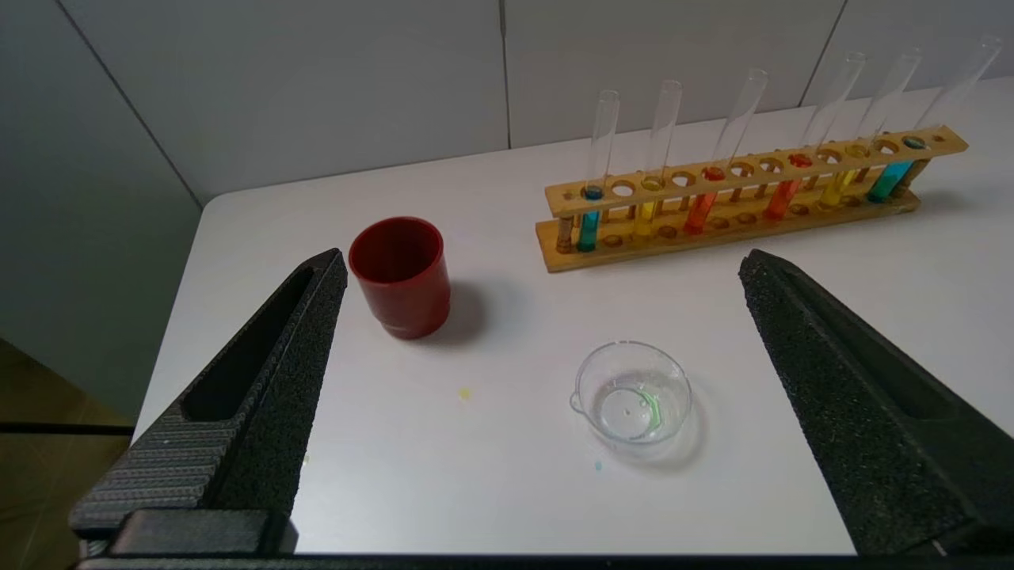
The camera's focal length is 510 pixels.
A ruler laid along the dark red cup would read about 111 mm.
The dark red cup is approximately 72 mm in width.
